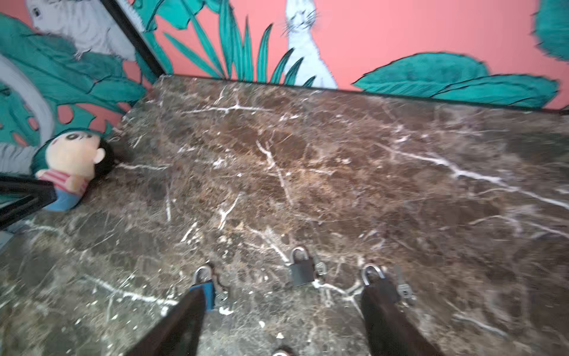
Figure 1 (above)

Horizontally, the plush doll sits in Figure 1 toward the left.
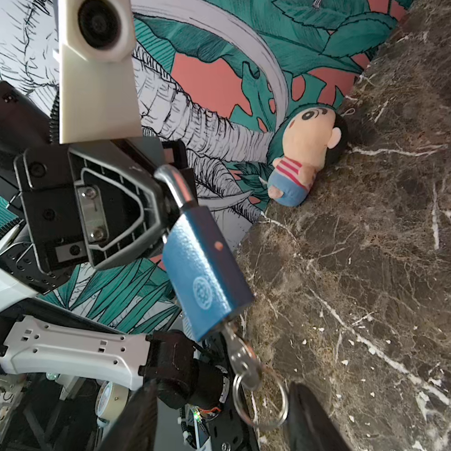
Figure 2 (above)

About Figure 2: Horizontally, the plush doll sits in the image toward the right.
